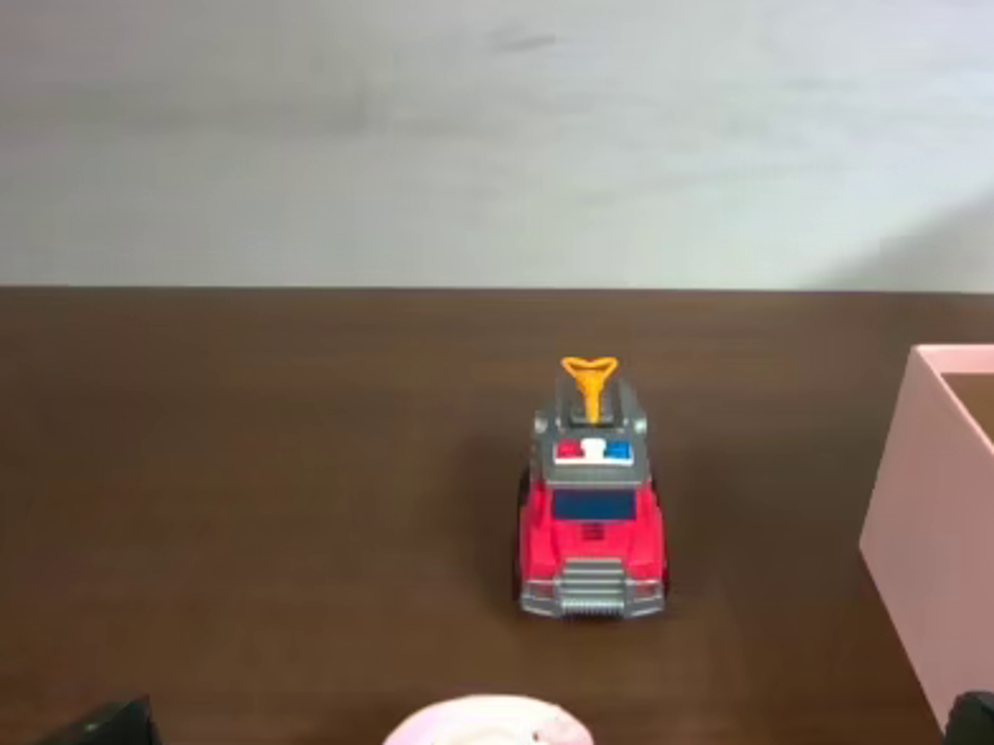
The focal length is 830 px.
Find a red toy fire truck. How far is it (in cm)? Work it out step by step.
Pixel: (592, 548)
Endpoints: (592, 361), (592, 614)
Span in pixels = 614 − 361 = 253 px
Actual span ≈ 10.7 cm
Distance from the camera = focal length × actual span / span in pixels = 830 × 10.7 / 253 = 35.1 cm
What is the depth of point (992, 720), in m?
0.086
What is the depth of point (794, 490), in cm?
41.7
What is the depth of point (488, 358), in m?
0.536
